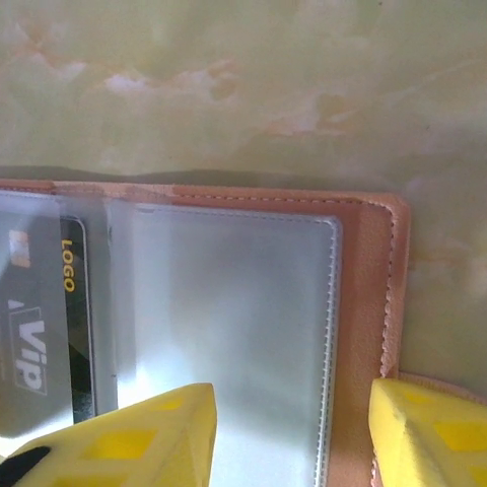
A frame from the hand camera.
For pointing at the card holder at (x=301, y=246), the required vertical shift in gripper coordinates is up.
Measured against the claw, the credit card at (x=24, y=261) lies left.
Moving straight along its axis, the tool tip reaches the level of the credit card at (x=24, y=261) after 1.6 in.
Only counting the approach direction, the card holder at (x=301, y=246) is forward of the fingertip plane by 0.7 in.
